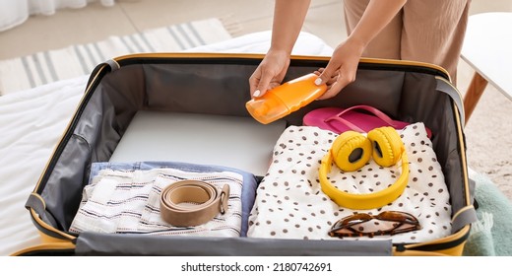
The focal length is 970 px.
<question>how long is the thing, the sunglasses
Round it. Answer in a sentence.</question>
<answer>The maximum extent of the sunglasses is roughly 13 cm.</answer>
<question>the folded clothing @ 318,213 vs the open suitcase, which is further away
Answer in a sentence.</question>
<answer>Of the folded clothing @ 318,213 and the open suitcase, the one with the larger depth is the open suitcase.</answer>
<question>I need the length of the folded clothing @ 318,213. Round it. Answer in a sentence.</question>
<answer>In the real world, the longest dimension of the folded clothing @ 318,213 is about 31 cm.</answer>
<question>How wide should I open the fingers to get around the yellow headphone? Round it. Answer in a sentence.</question>
<answer>In reality, the yellow headphone is 15 cm wide.</answer>
<question>How wide must the gripper open to fit around the headphone headband? Round it. Answer in a sentence.</question>
<answer>The span of the headphone headband from edge to edge is 13 cm.</answer>
<question>How far does the camera sit from the yellow headphone? Round it. Answer in a sentence.</question>
<answer>The yellow headphone sits 163 cm from the camera.</answer>
<question>longest dimension the open suitcase
Round it. Answer in a sentence.</question>
<answer>Tip to tip, the open suitcase measures about 75 cm.</answer>
